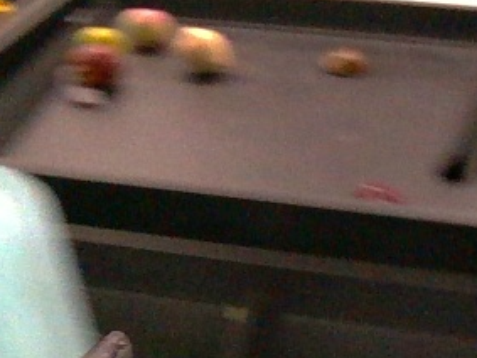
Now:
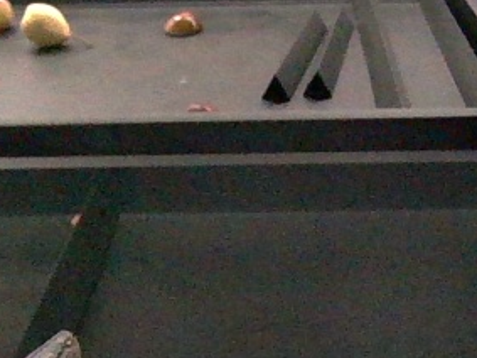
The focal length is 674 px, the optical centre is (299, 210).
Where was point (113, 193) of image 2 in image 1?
[283, 292]
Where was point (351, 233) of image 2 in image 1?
out of view
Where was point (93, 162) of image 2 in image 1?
[266, 256]
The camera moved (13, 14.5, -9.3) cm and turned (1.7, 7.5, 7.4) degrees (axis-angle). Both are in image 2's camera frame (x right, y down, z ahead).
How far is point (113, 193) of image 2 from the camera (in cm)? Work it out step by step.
Match in image 1: (283, 292)
Lens distortion: small
Without the rotation = (283, 292) rotated by (-1.7, -7.5, -7.4) degrees = (206, 320)
Parallax in y = 320 - 193 = 127 px
Pixels from centre = 320 - 210 = 110 px
Depth = (focal length × move down - pixels from centre × move ahead) / parallax = (674 × 14.5 - 110 × (-9.3)) / 127 = (9773 - (-1023)) / 127 = 10796 / 127 = 85.0 cm
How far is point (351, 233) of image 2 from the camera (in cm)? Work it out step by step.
Match in image 1: out of view, so can't triangulate
Depth by eye ≈ 81.0 cm
